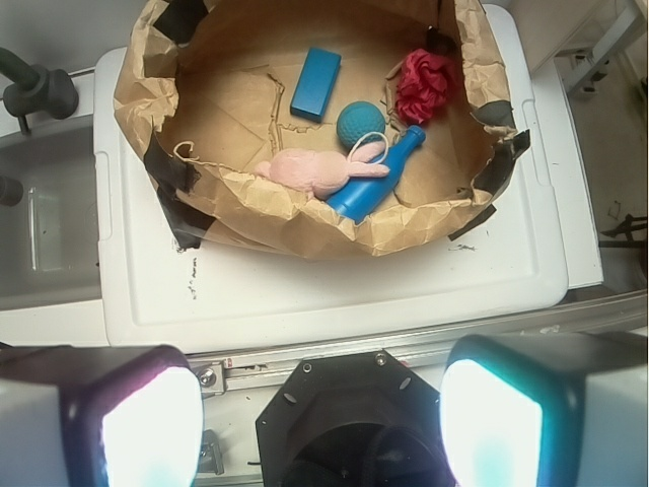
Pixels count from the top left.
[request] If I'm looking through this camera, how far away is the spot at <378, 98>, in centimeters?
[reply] 31.6 centimeters
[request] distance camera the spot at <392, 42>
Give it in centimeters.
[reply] 31.7 centimeters
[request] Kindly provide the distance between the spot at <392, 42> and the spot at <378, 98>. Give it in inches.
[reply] 2.4 inches
